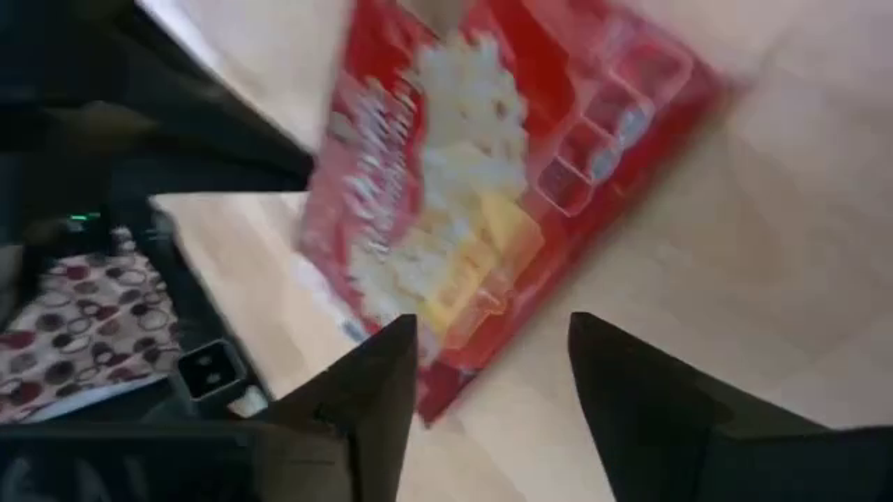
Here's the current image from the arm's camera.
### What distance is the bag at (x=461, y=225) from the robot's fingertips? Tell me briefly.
Distance from the fingertips to the bag at (x=461, y=225): 3.8 cm.

